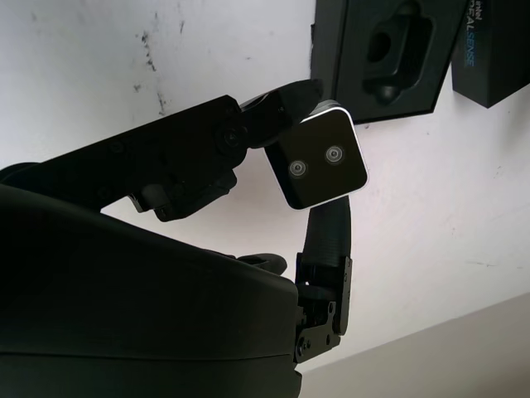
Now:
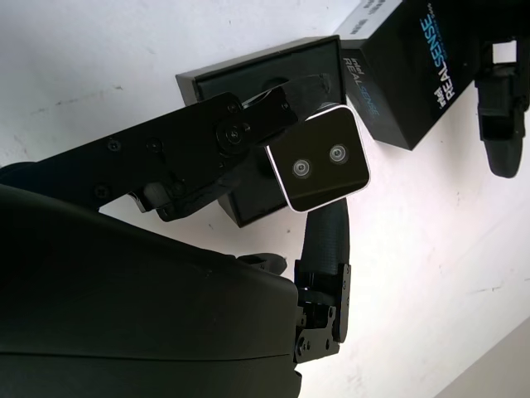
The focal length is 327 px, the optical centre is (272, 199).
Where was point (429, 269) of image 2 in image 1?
[445, 227]
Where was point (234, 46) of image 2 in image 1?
out of view
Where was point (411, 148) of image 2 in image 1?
[488, 106]
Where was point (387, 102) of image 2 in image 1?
[490, 54]
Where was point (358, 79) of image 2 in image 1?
[471, 24]
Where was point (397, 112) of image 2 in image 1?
[493, 67]
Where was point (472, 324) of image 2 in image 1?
[457, 289]
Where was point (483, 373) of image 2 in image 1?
[446, 333]
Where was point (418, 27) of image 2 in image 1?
out of view
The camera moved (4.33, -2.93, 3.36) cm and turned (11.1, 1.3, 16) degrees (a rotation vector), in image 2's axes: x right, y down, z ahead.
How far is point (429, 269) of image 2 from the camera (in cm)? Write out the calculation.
In image 1: (445, 227)
Lens distortion: small
Corrected for the turn = (445, 227) rotated by (-11.1, -1.3, -16) degrees = (449, 242)
Disparity in y = 242 − 269 = -27 px
Pixels from centre = 242 − 199 = 43 px
Depth = (focal length × move down − pixels from centre × move ahead) ÷ disparity = (327 × (-2.93) − 43 × 3.36) ÷ (-27) = (-958.11 − 144.48) ÷ (-27) = -1102.59 ÷ (-27) = 40.8 cm
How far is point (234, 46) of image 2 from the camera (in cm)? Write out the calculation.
In image 1: out of view, so can't triangulate
Depth ≈ 19.1 cm
